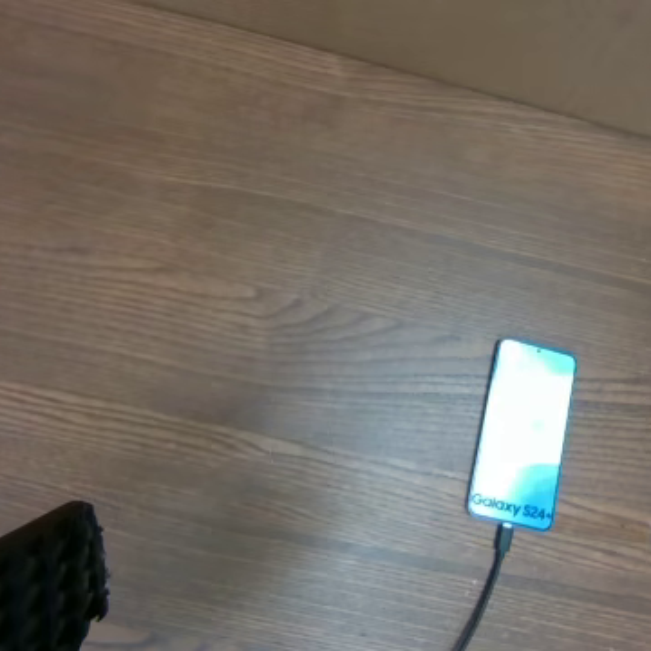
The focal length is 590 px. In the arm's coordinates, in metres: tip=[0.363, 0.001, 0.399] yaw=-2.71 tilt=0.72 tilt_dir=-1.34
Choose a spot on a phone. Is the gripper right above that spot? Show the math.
Phone: at (516, 480)
Spot straight below the gripper: (298, 486)
Error right in the image ~ 0.184 m
Error up in the image ~ 0.008 m
Image right, in the arm's axes = (cos(yaw), sin(yaw)) = (cos(-2.71), sin(-2.71)) = (-0.908, -0.418)
Image up, in the arm's axes = (-sin(yaw), cos(yaw)) = (0.418, -0.908)
Move = error right * image right + error up * image up = 0.184 * (-0.908, -0.418) + 0.008 * (0.418, -0.908) = (-0.164, -0.084) m
Target = tip + move = (0.363, 0.001) + (-0.164, -0.084) = (0.199, -0.083) m
Distance to move = sqrt((-0.164)**2 + (-0.084)**2) = 0.184 m
Lined up (within 0.02 m)? 0.184 >= 0.02, so no
